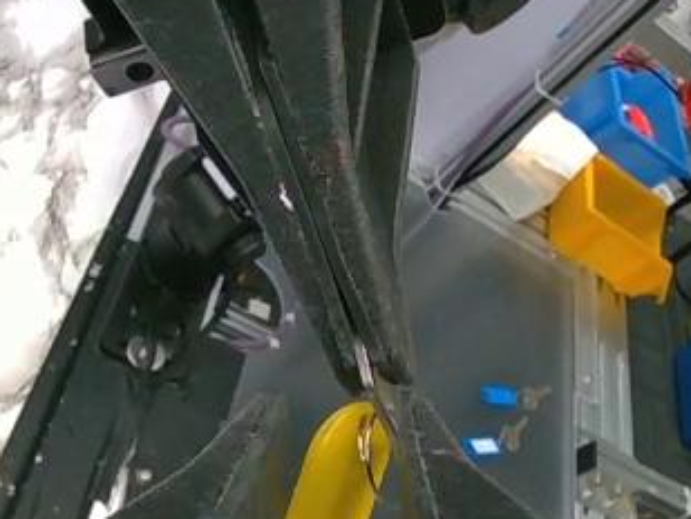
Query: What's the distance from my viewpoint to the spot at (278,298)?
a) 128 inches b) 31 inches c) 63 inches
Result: b) 31 inches
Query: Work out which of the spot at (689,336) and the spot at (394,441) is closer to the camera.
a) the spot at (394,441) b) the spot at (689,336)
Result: a) the spot at (394,441)
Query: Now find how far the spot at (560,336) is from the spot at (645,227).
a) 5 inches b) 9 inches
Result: b) 9 inches
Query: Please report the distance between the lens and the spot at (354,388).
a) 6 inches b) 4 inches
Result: a) 6 inches
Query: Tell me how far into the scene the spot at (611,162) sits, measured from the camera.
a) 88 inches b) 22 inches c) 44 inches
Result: c) 44 inches
